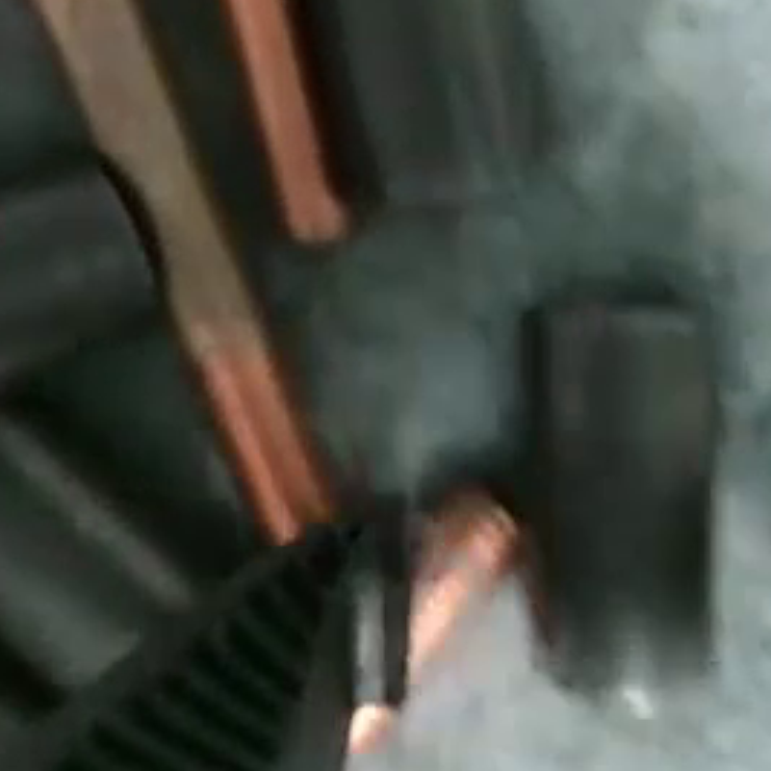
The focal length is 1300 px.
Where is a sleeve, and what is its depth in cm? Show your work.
Location: (619, 437)
Endpoints: (608, 690), (620, 289)
Apparent span = √((620 - 608)² + (690 - 289)²) = 401 px
Physical span ≈ 3.6 cm
Distance = focal length × physical span / apparent span = 1300 × 3.6 / 401 = 11.7 cm
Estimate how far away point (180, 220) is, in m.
0.11
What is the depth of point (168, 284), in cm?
11.5
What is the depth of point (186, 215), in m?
0.11
